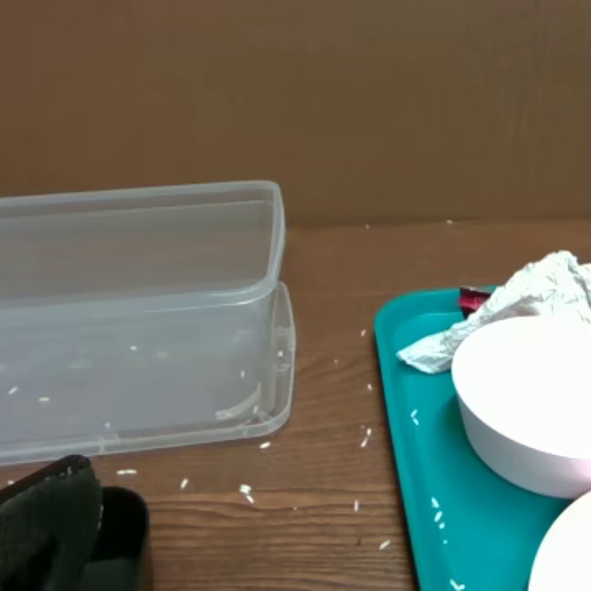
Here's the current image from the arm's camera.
Operator: Robot self-check: advance 21 cm in gripper direction; still short of the teal tray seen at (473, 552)?
Robot: nope
Operator: The teal tray left of the gripper?
Robot: nope
